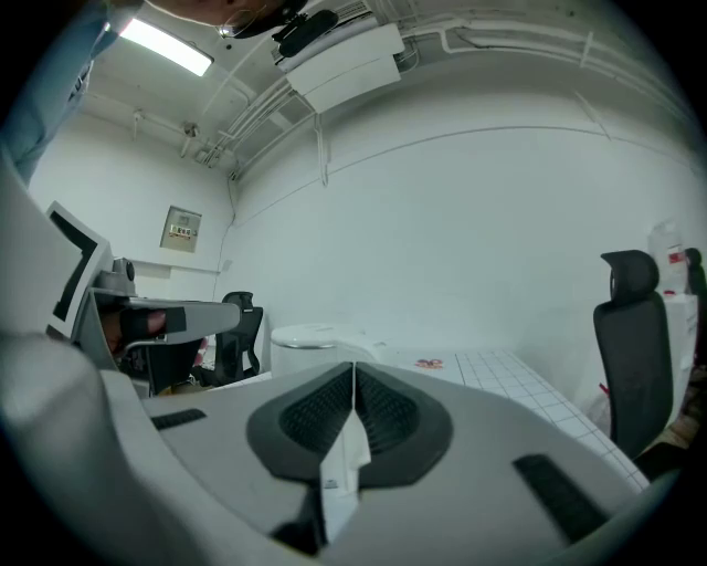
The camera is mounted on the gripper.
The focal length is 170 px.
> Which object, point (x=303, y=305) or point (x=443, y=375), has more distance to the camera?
point (x=303, y=305)
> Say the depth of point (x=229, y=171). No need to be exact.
1581 mm
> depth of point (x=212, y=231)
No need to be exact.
1536 mm
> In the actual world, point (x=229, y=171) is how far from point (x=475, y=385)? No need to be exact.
2899 mm
